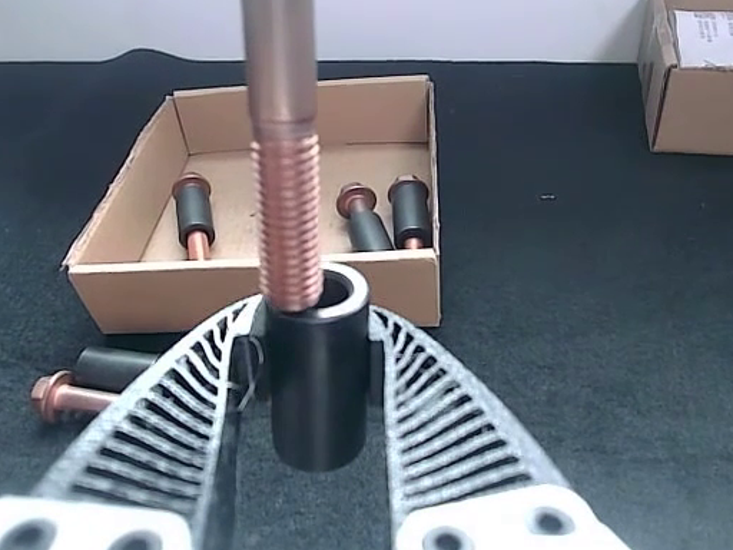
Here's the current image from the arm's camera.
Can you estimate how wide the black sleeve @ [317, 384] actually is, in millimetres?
20 mm

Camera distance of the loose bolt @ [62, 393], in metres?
0.264 m

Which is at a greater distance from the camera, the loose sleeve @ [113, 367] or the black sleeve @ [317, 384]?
The loose sleeve

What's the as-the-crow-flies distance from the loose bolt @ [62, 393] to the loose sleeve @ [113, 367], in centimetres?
2.3 cm

